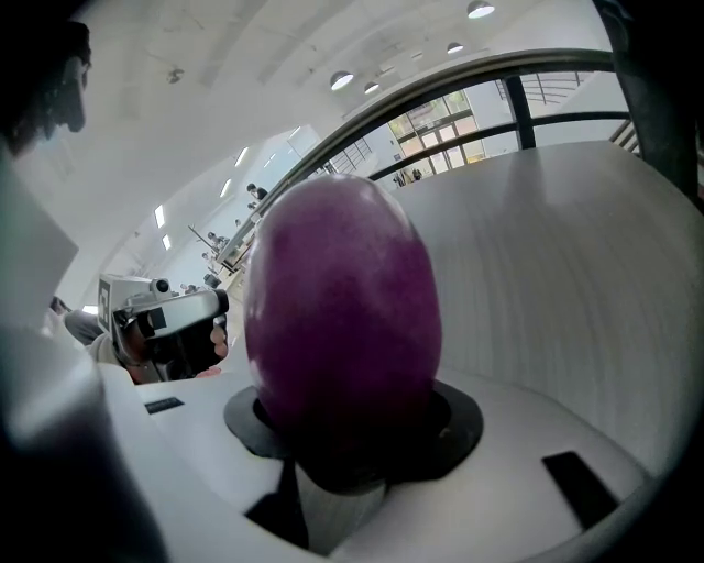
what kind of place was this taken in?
It's a large, bright indoor space with a high white ceiling.
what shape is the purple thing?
Oval, like an egg
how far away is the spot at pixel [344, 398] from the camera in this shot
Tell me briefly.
Somewhere near 0.069 meters.
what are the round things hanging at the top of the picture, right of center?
Ceiling lamps
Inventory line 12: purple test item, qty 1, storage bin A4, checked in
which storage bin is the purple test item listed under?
It's listed under storage bin A4.
